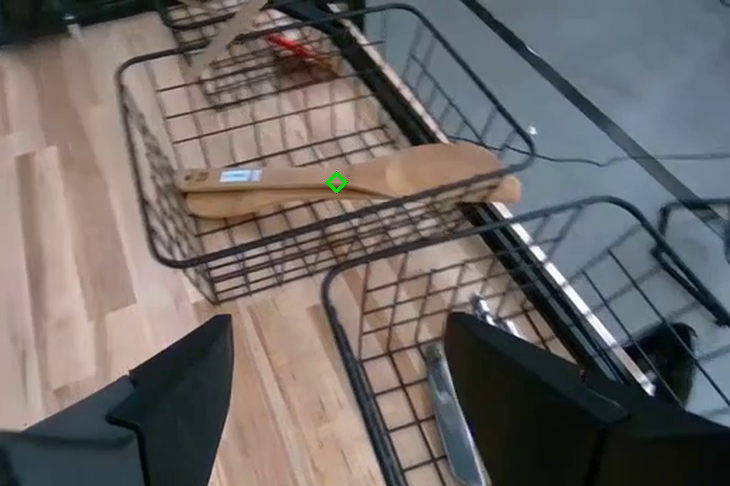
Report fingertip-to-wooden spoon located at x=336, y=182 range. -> approximately 29.7 cm
